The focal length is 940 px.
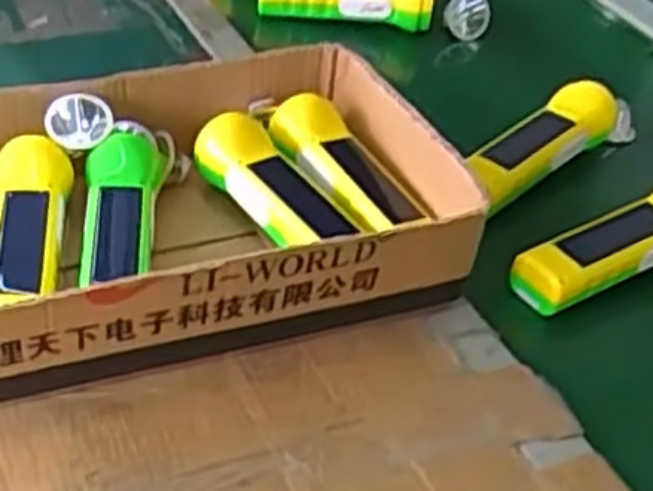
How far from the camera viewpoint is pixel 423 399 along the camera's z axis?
552 millimetres

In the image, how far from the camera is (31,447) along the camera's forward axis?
488mm

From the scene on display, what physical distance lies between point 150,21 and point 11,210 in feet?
1.20

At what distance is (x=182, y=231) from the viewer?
0.64 metres

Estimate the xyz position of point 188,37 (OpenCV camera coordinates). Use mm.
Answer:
(-128, -190, 871)

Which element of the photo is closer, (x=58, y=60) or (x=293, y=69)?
(x=293, y=69)

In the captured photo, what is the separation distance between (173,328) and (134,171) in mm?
132

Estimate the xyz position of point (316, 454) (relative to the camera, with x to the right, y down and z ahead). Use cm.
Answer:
(-0.6, 11.4, 50.7)

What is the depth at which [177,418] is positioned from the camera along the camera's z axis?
51.3cm

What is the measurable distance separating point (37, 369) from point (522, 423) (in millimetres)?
276

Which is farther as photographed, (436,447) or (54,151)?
(54,151)

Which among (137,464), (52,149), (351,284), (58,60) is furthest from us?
(58,60)

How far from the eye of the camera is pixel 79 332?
0.48m

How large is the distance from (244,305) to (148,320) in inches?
2.28

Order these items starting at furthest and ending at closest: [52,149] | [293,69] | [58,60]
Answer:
[58,60]
[293,69]
[52,149]

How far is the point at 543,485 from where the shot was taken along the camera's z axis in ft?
1.69

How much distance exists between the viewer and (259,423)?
1.696 feet

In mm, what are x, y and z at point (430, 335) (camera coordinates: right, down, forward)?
(64, 57, 596)

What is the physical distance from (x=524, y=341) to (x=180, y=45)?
0.41 metres

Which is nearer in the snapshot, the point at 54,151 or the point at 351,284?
the point at 351,284

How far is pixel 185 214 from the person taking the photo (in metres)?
0.65

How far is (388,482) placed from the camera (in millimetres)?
500

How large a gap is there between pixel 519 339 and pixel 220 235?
224 millimetres
